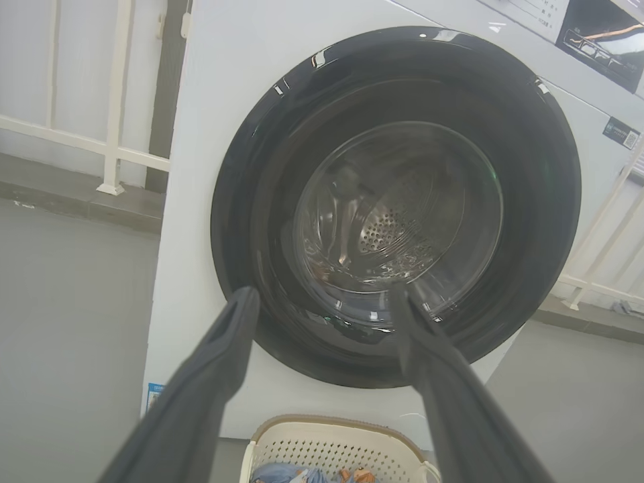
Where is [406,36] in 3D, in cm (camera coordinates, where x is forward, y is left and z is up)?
(30.7, -8.1, 19.7)

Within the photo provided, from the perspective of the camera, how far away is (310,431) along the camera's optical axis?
1.700ft

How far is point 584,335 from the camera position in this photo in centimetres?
143.5

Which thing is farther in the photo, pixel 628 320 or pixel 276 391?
pixel 628 320

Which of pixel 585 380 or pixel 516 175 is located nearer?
pixel 516 175

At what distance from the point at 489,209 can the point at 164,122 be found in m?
1.04

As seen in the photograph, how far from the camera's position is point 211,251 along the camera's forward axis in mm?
379

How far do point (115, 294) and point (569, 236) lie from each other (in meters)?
0.93

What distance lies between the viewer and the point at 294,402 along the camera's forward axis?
1.775 ft

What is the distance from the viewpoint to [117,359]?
65.5 centimetres

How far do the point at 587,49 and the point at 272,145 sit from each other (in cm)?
38.8

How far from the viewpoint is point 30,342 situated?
2.068 feet

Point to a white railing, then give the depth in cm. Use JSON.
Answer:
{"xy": [117, 101], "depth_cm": 103.2}

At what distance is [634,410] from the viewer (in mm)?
1032

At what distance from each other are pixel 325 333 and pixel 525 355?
1035mm

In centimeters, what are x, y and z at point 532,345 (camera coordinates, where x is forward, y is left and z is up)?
(123.1, -80.6, -39.9)

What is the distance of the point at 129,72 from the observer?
102.1 cm

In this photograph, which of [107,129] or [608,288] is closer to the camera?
[107,129]
